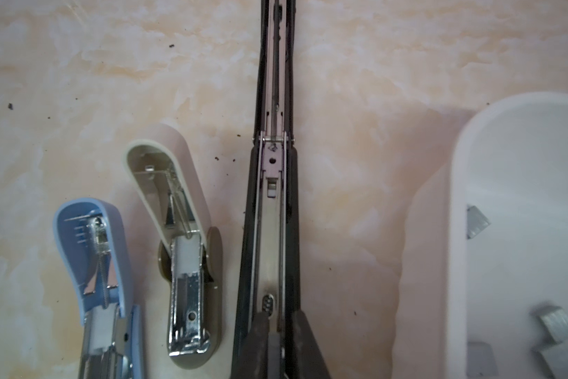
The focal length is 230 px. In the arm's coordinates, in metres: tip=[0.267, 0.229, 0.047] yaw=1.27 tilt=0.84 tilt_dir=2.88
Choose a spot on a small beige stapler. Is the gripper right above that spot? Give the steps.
Small beige stapler: at (179, 206)
Spot straight below the gripper: (277, 322)
Error right in the picture ≈ -0.046 m
Error up in the picture ≈ 0.047 m
Picture right, in the arm's axes = (cos(yaw), sin(yaw)) = (cos(1.27), sin(1.27)) = (0.296, 0.955)
Picture up, in the arm's axes = (-sin(yaw), cos(yaw)) = (-0.955, 0.296)
Move = error right × picture right + error up × picture up = -0.046 × (0.296, 0.955) + 0.047 × (-0.955, 0.296) = (-0.059, -0.030) m
Goal = tip + move = (0.267, 0.229) + (-0.059, -0.030) = (0.208, 0.199) m
Distance to move = √((-0.059)² + (-0.030)²) = 0.066 m
Lined up (within 0.02 m)? 0.066 ≥ 0.02, so no
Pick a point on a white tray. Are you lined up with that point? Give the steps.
White tray: at (457, 235)
Spot straight below the gripper: (277, 322)
Error right in the picture ≈ 0.064 m
Error up in the picture ≈ 0.028 m
Picture right, in the arm's axes = (cos(yaw), sin(yaw)) = (cos(1.27), sin(1.27)) = (0.296, 0.955)
Picture up, in the arm's axes = (-sin(yaw), cos(yaw)) = (-0.955, 0.296)
Move = error right × picture right + error up × picture up = 0.064 × (0.296, 0.955) + 0.028 × (-0.955, 0.296) = (-0.008, 0.069) m
Goal = tip + move = (0.267, 0.229) + (-0.008, 0.069) = (0.259, 0.298) m
Distance to move = √((-0.008)² + 0.069²) = 0.069 m
Lined up (within 0.02 m)? 0.069 ≥ 0.02, so no
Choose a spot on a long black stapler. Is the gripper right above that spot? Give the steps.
Long black stapler: at (274, 91)
Spot straight below the gripper: (277, 322)
Error right in the picture ≈ -0.002 m
Error up in the picture ≈ 0.123 m
Picture right, in the arm's axes = (cos(yaw), sin(yaw)) = (cos(1.27), sin(1.27)) = (0.296, 0.955)
Picture up, in the arm's axes = (-sin(yaw), cos(yaw)) = (-0.955, 0.296)
Move = error right × picture right + error up × picture up = -0.002 × (0.296, 0.955) + 0.123 × (-0.955, 0.296) = (-0.118, 0.034) m
Goal = tip + move = (0.267, 0.229) + (-0.118, 0.034) = (0.149, 0.263) m
Distance to move = √((-0.118)² + 0.034²) = 0.123 m
Lined up (within 0.02 m)? 0.123 ≥ 0.02, so no
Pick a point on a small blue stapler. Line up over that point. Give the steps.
Small blue stapler: at (92, 256)
Spot straight below the gripper: (277, 322)
Error right in the picture ≈ -0.099 m
Error up in the picture ≈ 0.028 m
Picture right, in the arm's axes = (cos(yaw), sin(yaw)) = (cos(1.27), sin(1.27)) = (0.296, 0.955)
Picture up, in the arm's axes = (-sin(yaw), cos(yaw)) = (-0.955, 0.296)
Move = error right × picture right + error up × picture up = -0.099 × (0.296, 0.955) + 0.028 × (-0.955, 0.296) = (-0.056, -0.086) m
Goal = tip + move = (0.267, 0.229) + (-0.056, -0.086) = (0.211, 0.143) m
Distance to move = √((-0.056)² + (-0.086)²) = 0.103 m
Lined up before moving (within 0.02 m)? 0.103 ≥ 0.02, so no
